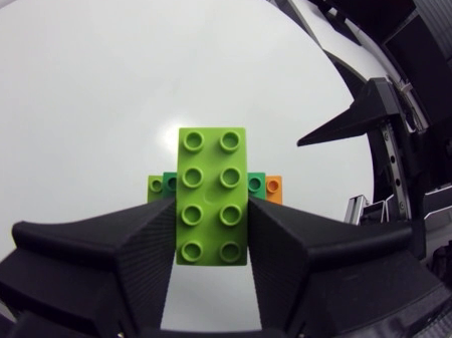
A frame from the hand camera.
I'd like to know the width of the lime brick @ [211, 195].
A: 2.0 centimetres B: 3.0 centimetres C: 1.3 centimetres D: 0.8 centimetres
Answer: B: 3.0 centimetres
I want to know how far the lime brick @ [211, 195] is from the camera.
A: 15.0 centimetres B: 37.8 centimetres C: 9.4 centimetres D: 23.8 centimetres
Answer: C: 9.4 centimetres
